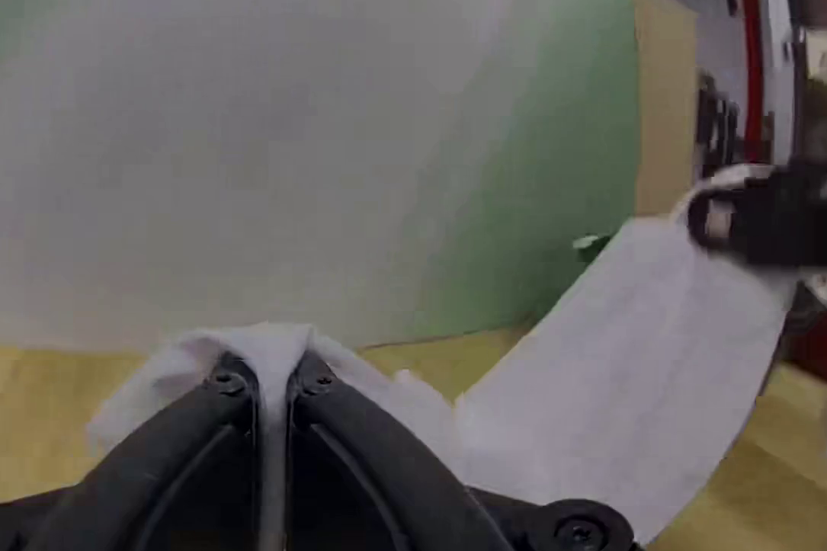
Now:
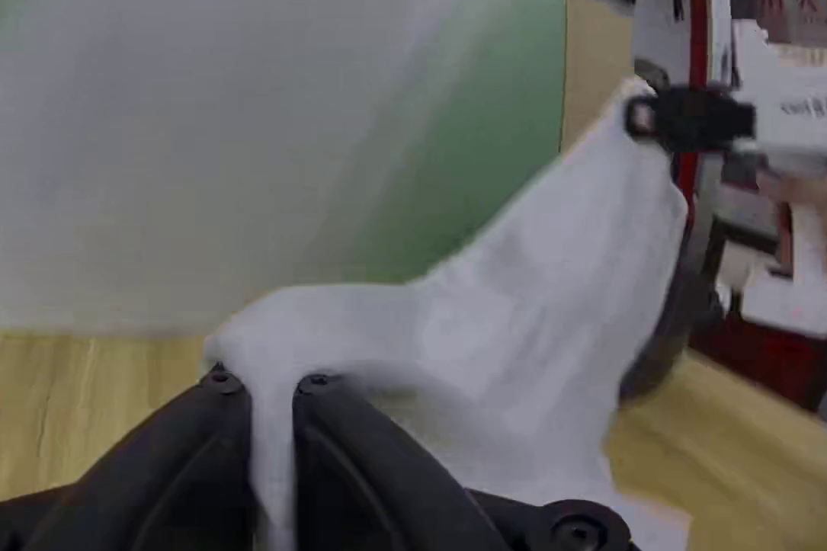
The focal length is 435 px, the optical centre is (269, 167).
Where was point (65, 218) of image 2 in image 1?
[94, 228]
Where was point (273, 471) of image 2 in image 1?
moved
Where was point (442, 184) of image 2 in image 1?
[518, 193]
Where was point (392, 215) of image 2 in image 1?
[465, 228]
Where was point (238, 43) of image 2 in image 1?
[290, 32]
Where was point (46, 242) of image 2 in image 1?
[71, 255]
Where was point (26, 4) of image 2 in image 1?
out of view
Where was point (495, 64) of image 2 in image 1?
[567, 60]
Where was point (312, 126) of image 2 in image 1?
[376, 126]
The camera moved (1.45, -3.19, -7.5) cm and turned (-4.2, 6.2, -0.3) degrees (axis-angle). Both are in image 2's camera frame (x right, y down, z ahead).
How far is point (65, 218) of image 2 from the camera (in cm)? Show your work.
Same point in image 1: (94, 228)
Lens distortion: too large to triangulate
Depth ≈ 53.2 cm
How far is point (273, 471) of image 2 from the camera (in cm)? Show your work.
Same point in image 1: it moved, so can't triangulate
Depth ≈ 8.0 cm
